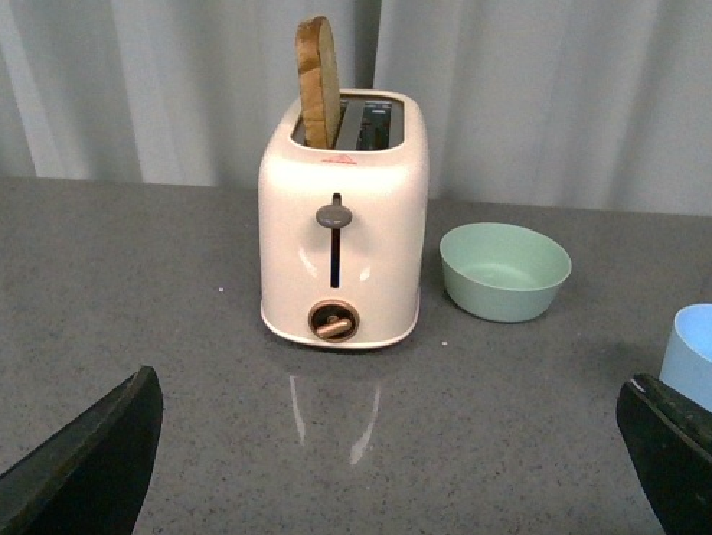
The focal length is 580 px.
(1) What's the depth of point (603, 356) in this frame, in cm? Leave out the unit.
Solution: 48.6
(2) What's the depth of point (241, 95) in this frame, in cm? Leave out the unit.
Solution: 70.5
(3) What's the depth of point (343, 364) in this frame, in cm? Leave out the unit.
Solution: 46.5
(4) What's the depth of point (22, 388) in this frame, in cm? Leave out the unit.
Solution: 42.6
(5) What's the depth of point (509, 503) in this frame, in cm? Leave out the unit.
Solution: 35.8
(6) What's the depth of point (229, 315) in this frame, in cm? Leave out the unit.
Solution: 51.7
